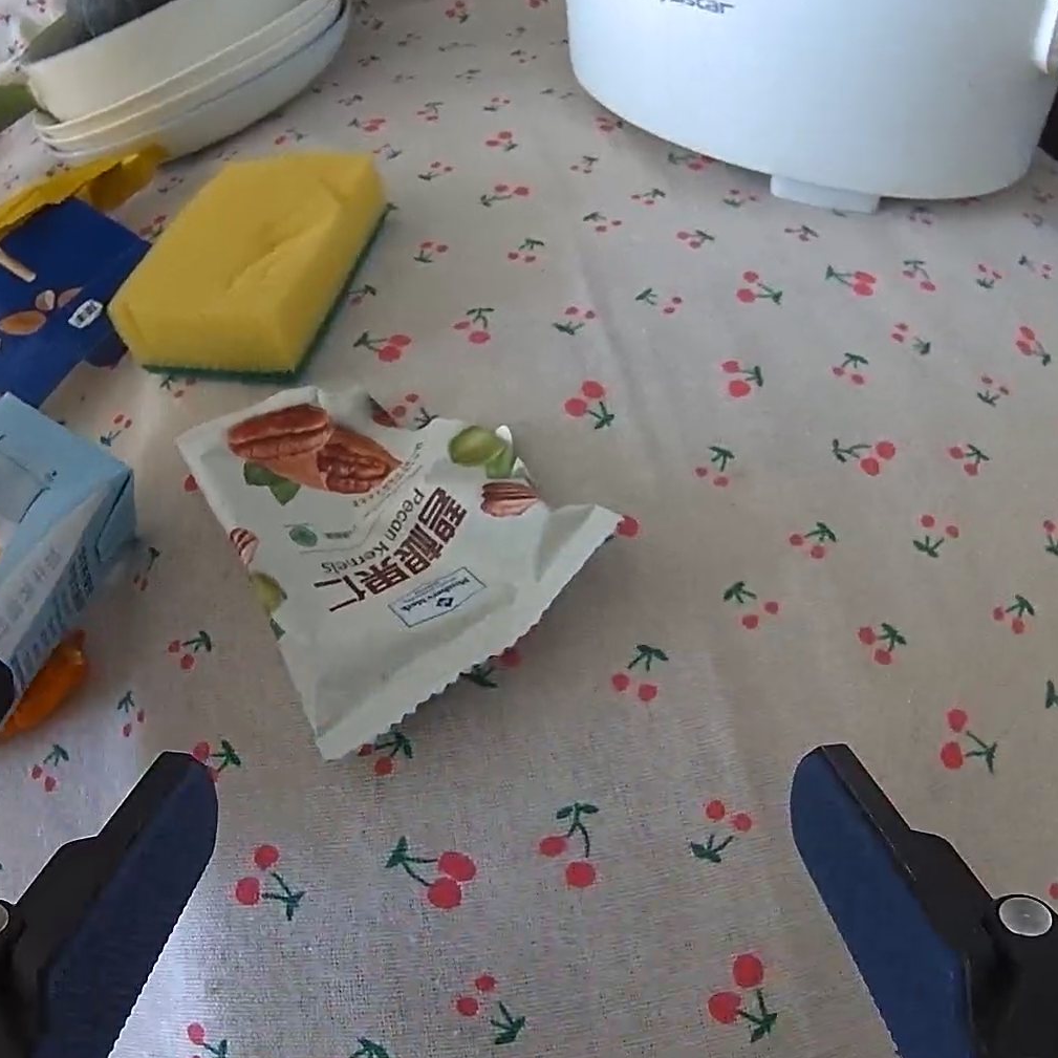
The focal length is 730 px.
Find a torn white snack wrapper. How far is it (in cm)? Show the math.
Position in the image: (400, 557)
Opposite edges: (258, 596), (526, 471)
Size in the image = √((526 − 258)² + (596 − 471)²) = 296 px
True size ≈ 6.9 cm
Distance = focal length × true size ÷ size in the image = 730 × 6.9 ÷ 296 = 17.0 cm
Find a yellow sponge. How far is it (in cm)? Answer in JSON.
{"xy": [242, 282], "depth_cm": 19.3}
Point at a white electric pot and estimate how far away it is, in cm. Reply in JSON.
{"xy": [860, 13], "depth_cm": 15.2}
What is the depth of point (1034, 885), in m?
0.110
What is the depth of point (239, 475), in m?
0.178
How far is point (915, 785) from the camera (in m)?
0.126
